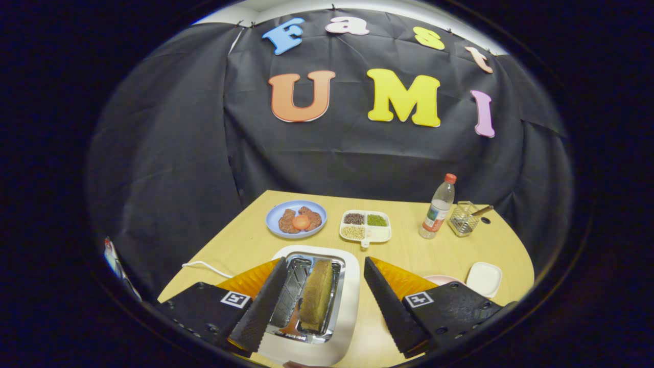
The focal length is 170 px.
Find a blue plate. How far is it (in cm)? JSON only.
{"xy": [273, 216], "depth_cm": 52.4}
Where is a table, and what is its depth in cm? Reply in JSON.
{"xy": [409, 250], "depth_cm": 39.3}
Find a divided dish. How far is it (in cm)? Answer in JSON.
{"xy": [380, 236], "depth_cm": 45.0}
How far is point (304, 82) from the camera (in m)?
0.603
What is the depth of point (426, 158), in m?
0.685
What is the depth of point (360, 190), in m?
0.791
